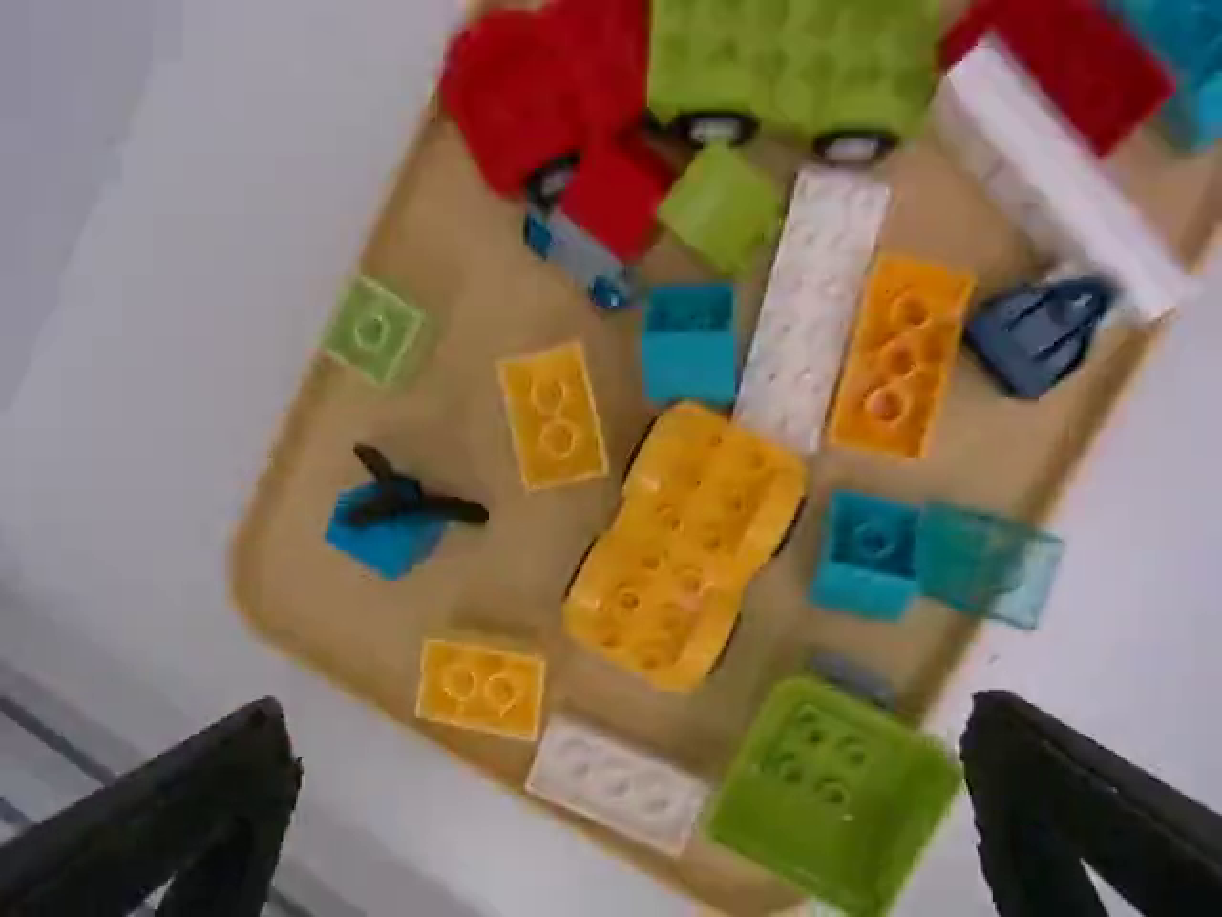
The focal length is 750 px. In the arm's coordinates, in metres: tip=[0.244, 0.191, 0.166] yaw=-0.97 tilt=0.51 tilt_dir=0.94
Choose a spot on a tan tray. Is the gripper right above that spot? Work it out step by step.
Tan tray: pixel (461, 591)
Spot straight below the gripper: (720, 574)
Offset right in the picture ≈ -0.108 m
Offset up in the picture ≈ -0.011 m
Picture right, in the arm's axes = (cos(yaw), sin(yaw)) = (cos(-0.97), sin(-0.97)) = (0.565, -0.825)
Picture up, in the arm's axes = (-sin(yaw), cos(yaw)) = (0.825, 0.565)
Move = offset right × picture right + offset up × picture up = -0.108 × (0.565, -0.825) + (-0.011) × (0.825, 0.565) = (-0.070, 0.083) m
New position = tip + move = (0.244, 0.191) + (-0.070, 0.083) = (0.174, 0.274) m
Length of the move = √((-0.070)² + 0.083²) = 0.109 m
Lined up (within 0.02 m)? 0.109 ≥ 0.02, so no
